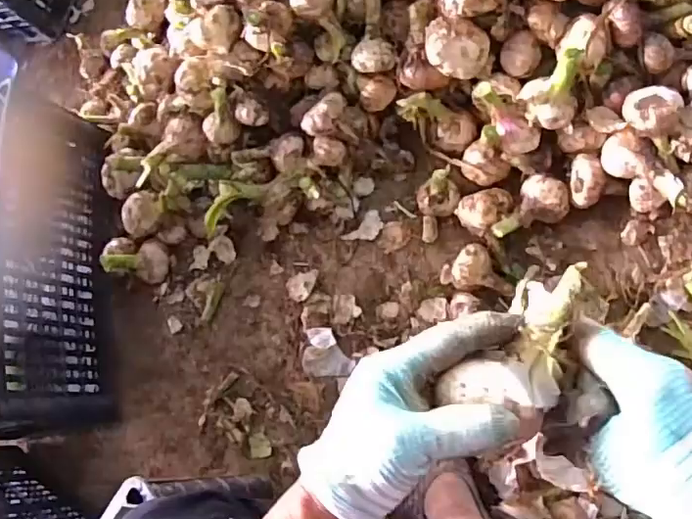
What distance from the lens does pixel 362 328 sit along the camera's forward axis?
0.68m

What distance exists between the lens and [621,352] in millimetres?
268

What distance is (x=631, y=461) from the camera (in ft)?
0.82

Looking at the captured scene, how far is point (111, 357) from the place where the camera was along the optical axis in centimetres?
78.8

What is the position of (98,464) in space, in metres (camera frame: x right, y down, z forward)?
(-0.361, 0.264, 0.760)

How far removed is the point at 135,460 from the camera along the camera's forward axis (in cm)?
75.1

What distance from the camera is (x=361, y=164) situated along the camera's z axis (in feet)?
2.30

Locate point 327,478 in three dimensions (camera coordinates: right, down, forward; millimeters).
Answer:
(-12, 102, 275)

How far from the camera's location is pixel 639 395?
0.26 meters

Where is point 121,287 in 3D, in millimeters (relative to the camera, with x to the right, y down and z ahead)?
(-319, 30, 808)

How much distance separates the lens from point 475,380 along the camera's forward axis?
0.29 m

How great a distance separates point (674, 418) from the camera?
241 millimetres
